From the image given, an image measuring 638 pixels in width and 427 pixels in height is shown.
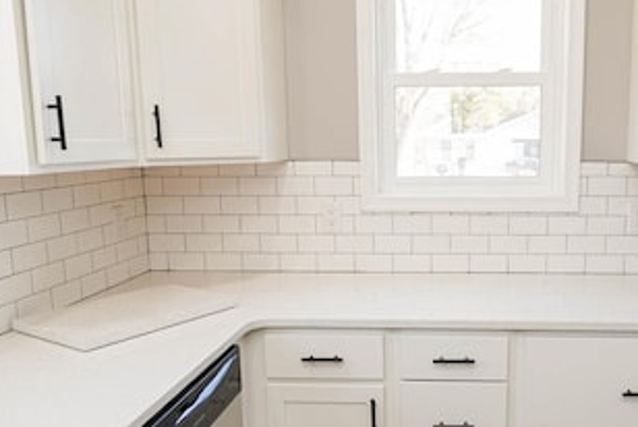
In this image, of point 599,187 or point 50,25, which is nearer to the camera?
point 50,25

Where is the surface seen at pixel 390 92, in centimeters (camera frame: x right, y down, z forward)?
(31, -50, 245)

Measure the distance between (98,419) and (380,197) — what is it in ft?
4.67

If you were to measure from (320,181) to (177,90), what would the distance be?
2.21 ft

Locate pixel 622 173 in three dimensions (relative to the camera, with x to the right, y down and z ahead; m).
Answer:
(1.22, -0.17, 2.18)

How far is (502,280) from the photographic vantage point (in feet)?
7.34

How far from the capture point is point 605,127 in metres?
2.19

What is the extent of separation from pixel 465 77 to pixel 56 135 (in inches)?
57.7

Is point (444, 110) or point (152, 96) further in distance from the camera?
point (444, 110)

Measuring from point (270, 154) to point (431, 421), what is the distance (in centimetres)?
112

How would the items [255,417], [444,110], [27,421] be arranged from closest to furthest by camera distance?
[27,421], [255,417], [444,110]

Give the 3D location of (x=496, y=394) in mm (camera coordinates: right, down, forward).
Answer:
(577, 592, 1826)

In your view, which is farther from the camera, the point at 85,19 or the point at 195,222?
the point at 195,222

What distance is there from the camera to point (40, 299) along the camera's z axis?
6.78 feet

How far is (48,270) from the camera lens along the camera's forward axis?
2.10 m

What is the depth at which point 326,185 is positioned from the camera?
249cm

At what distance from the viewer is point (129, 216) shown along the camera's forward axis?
258 centimetres

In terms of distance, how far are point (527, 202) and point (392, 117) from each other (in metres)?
0.66

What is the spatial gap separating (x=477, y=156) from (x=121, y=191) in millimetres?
1421

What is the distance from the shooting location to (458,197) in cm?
237

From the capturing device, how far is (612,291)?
199 cm

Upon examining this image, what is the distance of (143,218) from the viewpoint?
8.79 feet

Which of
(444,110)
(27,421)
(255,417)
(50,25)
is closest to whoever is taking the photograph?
(27,421)
